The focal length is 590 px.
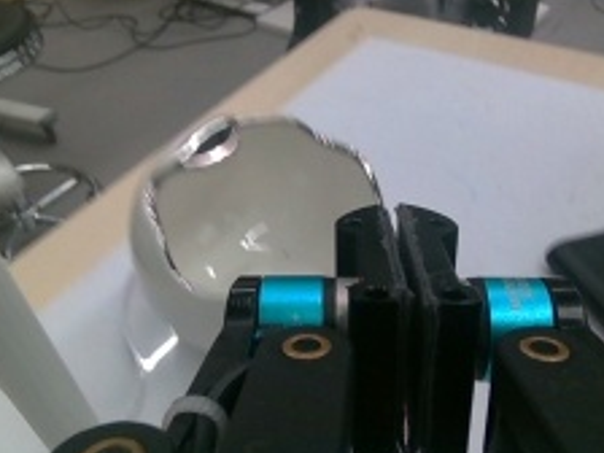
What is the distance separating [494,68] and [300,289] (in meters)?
0.560

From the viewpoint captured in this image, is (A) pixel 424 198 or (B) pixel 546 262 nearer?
(B) pixel 546 262

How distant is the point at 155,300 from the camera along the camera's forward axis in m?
0.284

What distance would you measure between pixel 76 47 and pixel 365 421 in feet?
7.703

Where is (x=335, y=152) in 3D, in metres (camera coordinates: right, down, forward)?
(0.020, -0.042, 0.332)

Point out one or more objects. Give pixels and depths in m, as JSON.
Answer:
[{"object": "white bowl", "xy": [241, 214], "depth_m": 0.327}]

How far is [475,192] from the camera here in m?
0.442

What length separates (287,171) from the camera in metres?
0.337

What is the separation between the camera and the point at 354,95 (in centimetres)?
55.7

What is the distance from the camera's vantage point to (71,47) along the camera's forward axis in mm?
2184

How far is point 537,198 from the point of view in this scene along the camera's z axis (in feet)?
1.418

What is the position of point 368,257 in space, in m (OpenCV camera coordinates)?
(0.011, 0.005, 0.100)

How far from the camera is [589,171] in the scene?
1.492ft

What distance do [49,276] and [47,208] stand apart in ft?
3.417

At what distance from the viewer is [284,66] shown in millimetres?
649

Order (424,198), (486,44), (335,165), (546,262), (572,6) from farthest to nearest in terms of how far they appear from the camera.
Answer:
(572,6)
(486,44)
(424,198)
(546,262)
(335,165)

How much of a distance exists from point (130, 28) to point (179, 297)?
224.8 centimetres

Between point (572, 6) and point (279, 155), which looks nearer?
point (279, 155)
